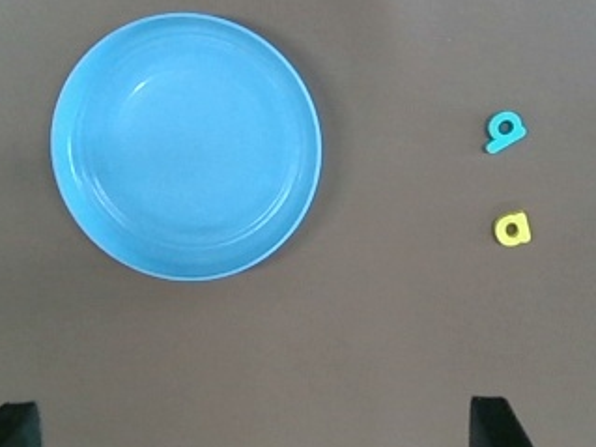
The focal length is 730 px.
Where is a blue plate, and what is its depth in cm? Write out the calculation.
Pixel: (184, 131)
Endpoints: (51, 146), (320, 146)
Size in pixels = 320 - 51 = 269 px
Actual size ~ 19.7 cm
Distance from the camera = focal length * actual size / size in pixels = 730 * 19.7 / 269 = 53.5 cm
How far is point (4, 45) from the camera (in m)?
0.543
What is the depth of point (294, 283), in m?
0.568
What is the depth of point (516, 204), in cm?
55.3
